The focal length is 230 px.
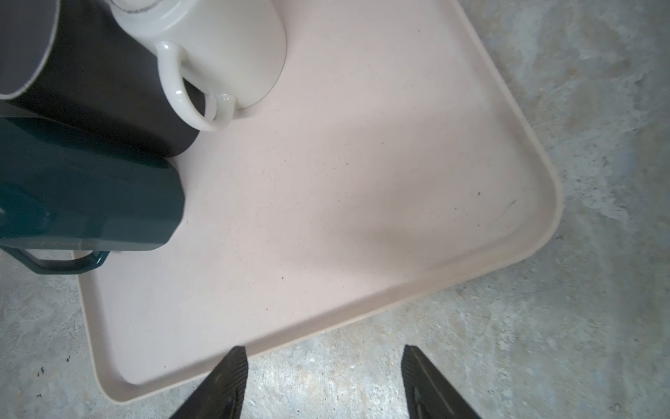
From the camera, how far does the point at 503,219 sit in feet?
0.456

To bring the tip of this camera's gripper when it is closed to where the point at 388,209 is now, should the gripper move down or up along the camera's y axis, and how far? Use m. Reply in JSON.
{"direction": "up", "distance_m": 0.061}

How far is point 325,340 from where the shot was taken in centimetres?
17.1

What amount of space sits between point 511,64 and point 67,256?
1.435ft

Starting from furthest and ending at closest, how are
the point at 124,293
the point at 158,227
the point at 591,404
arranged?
1. the point at 124,293
2. the point at 158,227
3. the point at 591,404

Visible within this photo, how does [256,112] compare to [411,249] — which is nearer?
[411,249]

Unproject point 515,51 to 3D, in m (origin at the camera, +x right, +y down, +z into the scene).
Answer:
(0.119, -0.101, 0.144)

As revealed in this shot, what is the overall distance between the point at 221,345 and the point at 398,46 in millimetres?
251

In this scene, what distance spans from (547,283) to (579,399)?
0.194ft

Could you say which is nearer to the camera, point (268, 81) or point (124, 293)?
point (268, 81)

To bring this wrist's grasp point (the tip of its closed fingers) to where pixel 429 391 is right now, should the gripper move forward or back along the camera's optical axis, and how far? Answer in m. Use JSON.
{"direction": "back", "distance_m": 0.027}

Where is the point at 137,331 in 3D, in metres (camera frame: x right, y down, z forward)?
(-0.176, 0.093, 0.222)

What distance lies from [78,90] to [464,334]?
268 millimetres

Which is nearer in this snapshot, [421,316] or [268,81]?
[421,316]

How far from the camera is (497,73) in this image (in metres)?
0.133

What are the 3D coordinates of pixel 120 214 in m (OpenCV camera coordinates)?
(-0.144, -0.008, 0.167)

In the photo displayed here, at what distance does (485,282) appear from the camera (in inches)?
5.63

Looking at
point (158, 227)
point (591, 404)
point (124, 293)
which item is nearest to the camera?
point (591, 404)

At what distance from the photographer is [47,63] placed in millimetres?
121

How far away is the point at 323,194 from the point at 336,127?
47 millimetres

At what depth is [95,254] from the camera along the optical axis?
21.4cm

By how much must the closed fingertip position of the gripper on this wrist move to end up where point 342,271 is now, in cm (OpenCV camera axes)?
(1.5, -2.0, 7.2)

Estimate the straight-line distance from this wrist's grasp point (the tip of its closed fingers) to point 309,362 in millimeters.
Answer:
90

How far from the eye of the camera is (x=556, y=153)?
0.135 metres

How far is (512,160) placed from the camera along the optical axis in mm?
138

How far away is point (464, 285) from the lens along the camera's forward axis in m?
0.146

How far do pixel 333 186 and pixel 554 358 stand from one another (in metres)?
0.161
